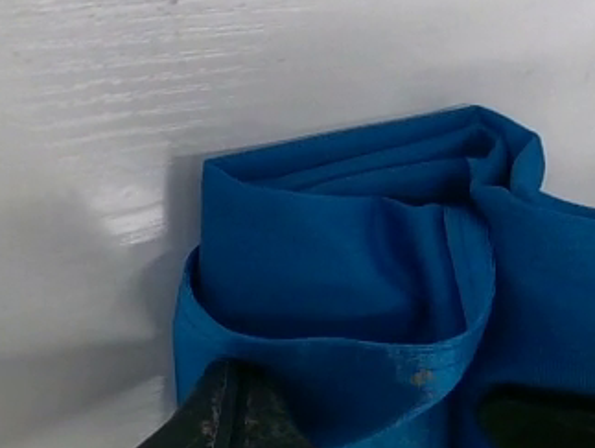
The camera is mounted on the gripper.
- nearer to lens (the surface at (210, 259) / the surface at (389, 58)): the surface at (210, 259)
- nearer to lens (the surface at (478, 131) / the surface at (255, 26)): the surface at (255, 26)
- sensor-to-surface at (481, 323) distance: 136 mm
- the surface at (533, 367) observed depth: 143 mm
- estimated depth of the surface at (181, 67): 141 mm
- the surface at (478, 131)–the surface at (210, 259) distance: 71 mm
